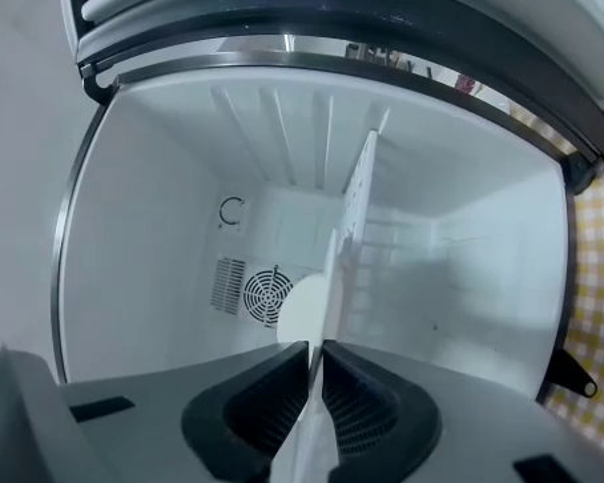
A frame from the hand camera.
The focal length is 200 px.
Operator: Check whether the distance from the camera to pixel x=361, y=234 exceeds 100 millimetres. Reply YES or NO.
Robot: YES
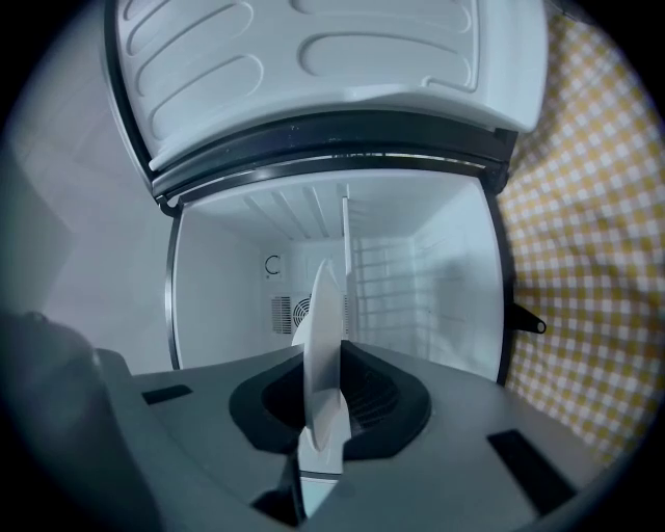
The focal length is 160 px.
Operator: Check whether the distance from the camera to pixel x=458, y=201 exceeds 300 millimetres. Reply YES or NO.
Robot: NO
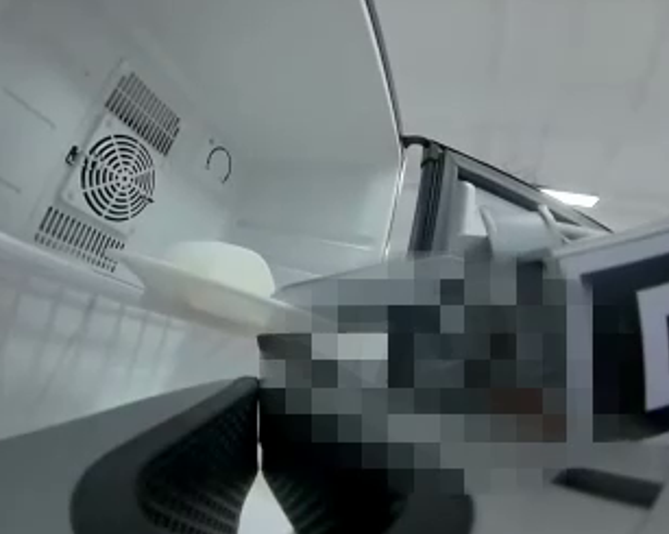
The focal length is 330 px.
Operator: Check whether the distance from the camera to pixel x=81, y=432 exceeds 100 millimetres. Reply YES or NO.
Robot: NO
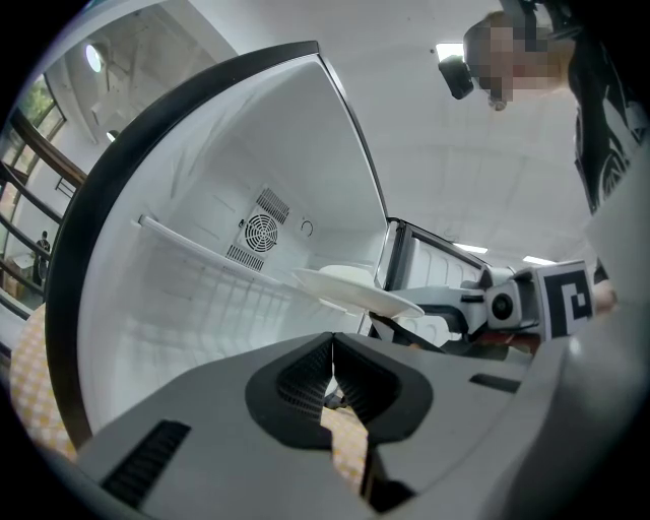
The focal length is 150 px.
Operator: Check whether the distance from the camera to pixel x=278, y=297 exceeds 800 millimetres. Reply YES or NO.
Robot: NO
